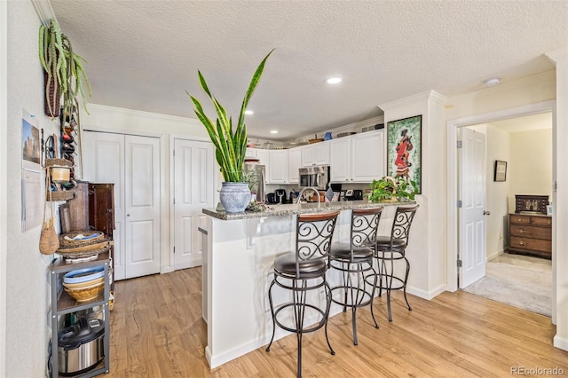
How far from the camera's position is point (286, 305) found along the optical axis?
212cm

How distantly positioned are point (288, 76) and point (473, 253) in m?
3.28

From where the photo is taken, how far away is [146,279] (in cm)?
369

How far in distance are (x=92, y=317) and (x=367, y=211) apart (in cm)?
229

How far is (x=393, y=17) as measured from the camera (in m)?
1.64

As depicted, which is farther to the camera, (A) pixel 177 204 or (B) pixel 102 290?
(A) pixel 177 204

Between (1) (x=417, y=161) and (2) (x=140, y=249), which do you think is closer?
(1) (x=417, y=161)

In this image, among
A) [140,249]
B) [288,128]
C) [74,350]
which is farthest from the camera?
[288,128]

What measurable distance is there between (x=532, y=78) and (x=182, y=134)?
4272 mm

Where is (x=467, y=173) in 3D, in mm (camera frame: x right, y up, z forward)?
(2340, 198, 3311)

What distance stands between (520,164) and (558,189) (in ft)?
12.5

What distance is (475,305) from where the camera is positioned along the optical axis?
111 inches

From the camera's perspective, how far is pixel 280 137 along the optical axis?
557cm

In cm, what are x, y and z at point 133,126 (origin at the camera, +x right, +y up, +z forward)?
(-214, 89, 369)

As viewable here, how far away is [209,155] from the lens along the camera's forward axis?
4.34 m

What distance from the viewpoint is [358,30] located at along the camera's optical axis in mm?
1780

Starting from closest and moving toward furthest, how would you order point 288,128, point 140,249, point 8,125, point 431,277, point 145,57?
point 8,125
point 145,57
point 431,277
point 140,249
point 288,128

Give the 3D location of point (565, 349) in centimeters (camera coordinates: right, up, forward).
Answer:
(220, -125, 203)

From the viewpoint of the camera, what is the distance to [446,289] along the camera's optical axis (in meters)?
3.21

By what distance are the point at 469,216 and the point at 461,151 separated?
863 millimetres

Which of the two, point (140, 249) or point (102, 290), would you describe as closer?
point (102, 290)

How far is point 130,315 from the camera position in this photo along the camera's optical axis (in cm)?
263

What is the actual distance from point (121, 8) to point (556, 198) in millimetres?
3507
